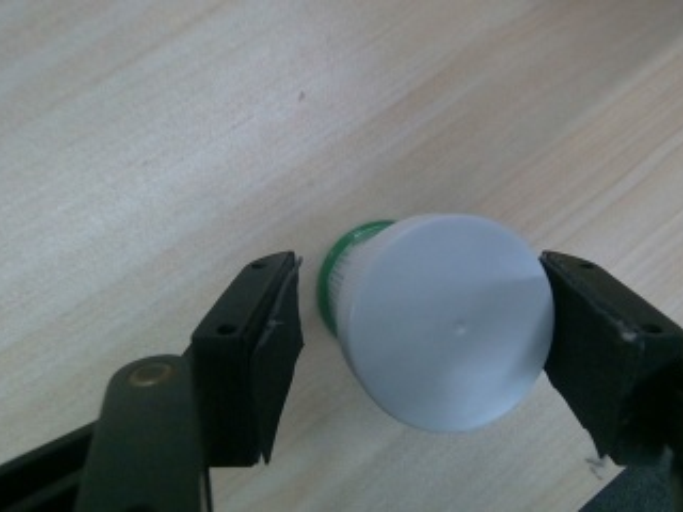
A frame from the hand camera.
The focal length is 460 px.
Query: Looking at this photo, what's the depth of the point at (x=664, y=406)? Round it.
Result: 7 cm
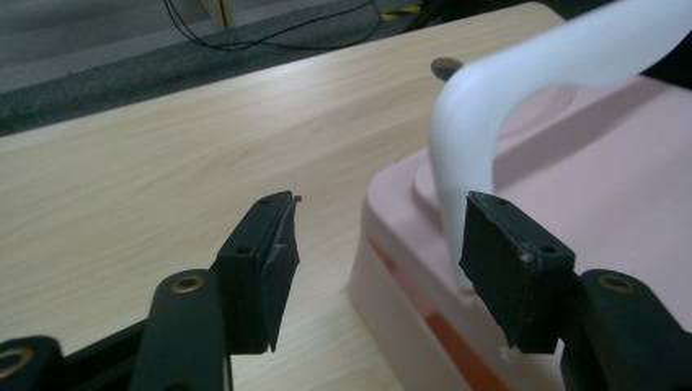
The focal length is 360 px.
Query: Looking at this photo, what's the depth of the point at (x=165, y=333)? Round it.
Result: 6 cm
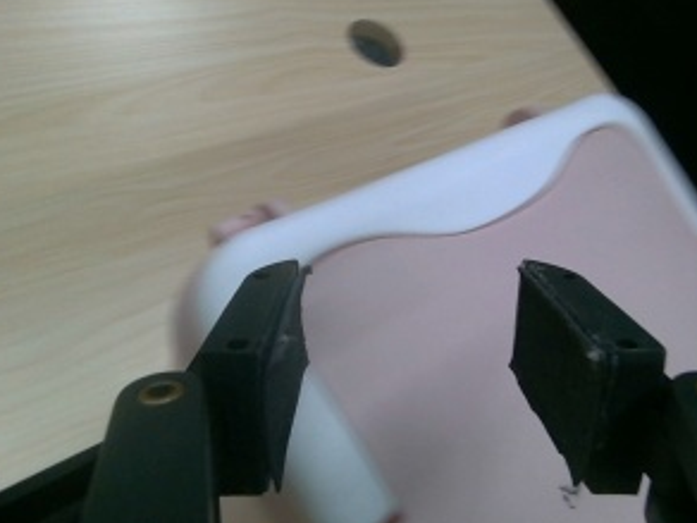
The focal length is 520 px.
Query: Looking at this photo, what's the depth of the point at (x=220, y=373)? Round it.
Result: 7 cm
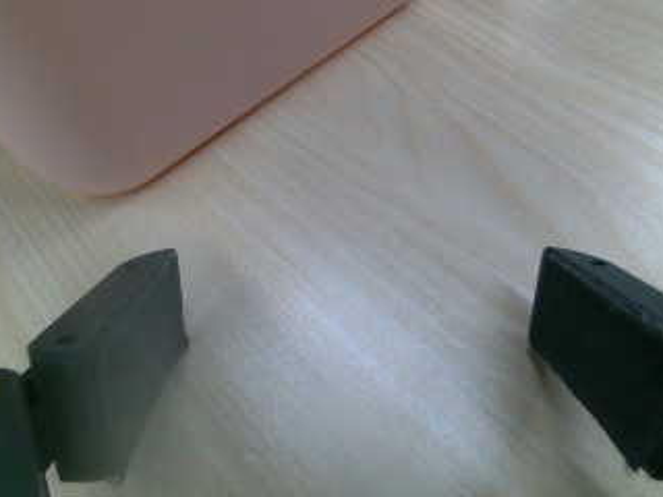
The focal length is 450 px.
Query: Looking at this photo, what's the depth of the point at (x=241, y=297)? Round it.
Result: 11 cm
